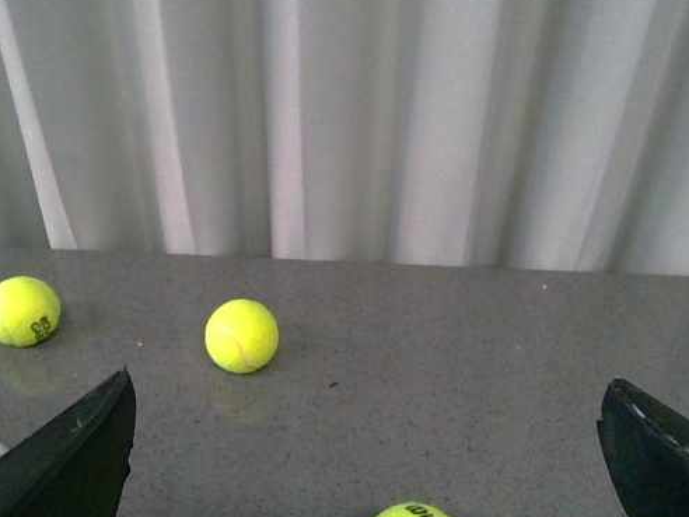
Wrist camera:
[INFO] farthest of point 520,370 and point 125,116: point 125,116
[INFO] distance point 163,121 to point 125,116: 0.08 metres
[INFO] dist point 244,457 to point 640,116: 0.55 metres
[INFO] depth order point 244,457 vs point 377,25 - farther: point 377,25
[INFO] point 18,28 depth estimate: 0.56 metres
